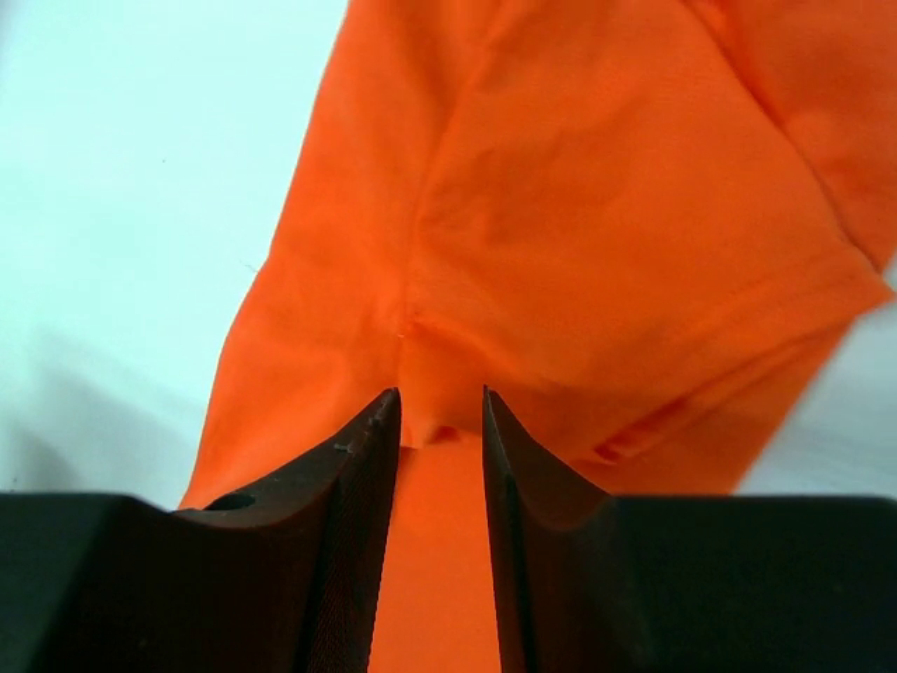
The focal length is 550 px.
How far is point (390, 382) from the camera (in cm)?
19.2
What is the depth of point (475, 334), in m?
0.174
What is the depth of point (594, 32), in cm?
16.8
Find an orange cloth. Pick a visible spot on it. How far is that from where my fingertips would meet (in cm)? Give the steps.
Where the fingertips would meet: pixel (439, 403), depth: about 14.9 cm
Orange cloth: pixel (611, 211), depth: about 17.0 cm
Forward = object depth - fingertip depth = 17.0 - 14.9 = 2.1 cm
Right of the fingertips: about 5.3 cm
Down from the fingertips: about -5.7 cm
Distance = sqrt(forward^2 + right^2 + down^2) = sqrt(2.1^2 + 5.3^2 + (-5.7)^2) = 8.1 cm
